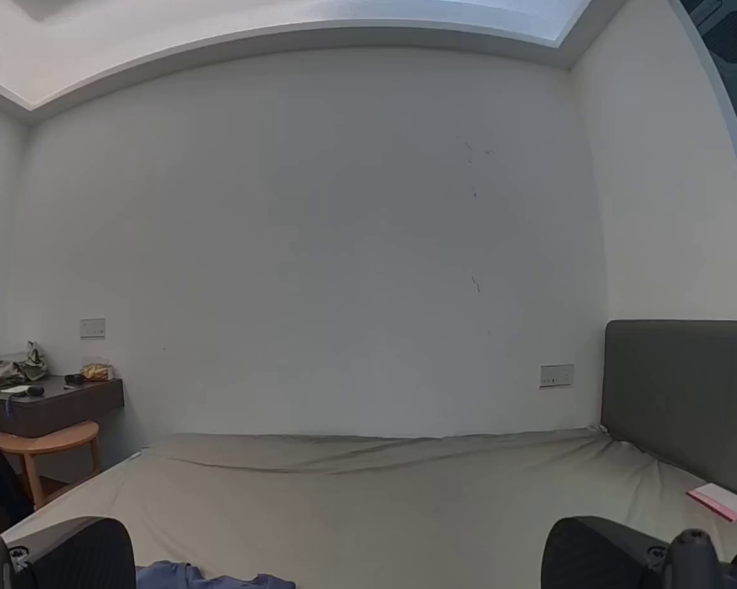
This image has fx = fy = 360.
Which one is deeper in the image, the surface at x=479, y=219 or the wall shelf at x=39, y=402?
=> The surface at x=479, y=219
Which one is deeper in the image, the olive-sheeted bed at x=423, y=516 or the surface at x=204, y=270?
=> The surface at x=204, y=270
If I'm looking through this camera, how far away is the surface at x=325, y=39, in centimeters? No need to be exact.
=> 149 cm
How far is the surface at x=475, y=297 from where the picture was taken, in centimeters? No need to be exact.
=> 147 cm
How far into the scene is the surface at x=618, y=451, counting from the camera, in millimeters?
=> 1099 mm
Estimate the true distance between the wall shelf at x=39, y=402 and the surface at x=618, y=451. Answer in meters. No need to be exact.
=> 2.18 m
